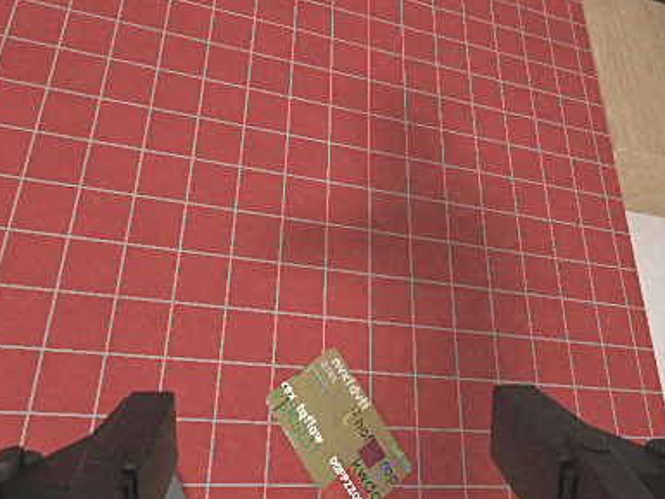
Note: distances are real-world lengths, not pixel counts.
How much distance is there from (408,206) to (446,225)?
33 millimetres

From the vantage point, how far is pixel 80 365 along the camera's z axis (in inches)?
9.95

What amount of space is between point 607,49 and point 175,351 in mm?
1223

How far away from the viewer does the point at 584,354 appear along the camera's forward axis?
376 millimetres

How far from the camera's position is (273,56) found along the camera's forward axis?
35.1 centimetres

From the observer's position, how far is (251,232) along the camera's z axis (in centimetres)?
30.7

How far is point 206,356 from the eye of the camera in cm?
27.8

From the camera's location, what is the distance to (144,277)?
27.6 cm

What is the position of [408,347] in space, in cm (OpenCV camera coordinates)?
(4.9, 6.4, 32.6)

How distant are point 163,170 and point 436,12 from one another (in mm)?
287

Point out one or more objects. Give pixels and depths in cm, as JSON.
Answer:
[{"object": "card", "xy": [339, 437], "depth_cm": 29.3}]

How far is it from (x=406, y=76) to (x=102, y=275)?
278 millimetres

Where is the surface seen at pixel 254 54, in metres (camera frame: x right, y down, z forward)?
(-0.058, -0.146, 0.345)

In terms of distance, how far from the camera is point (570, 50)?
47.3 cm

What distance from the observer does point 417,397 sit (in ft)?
1.045
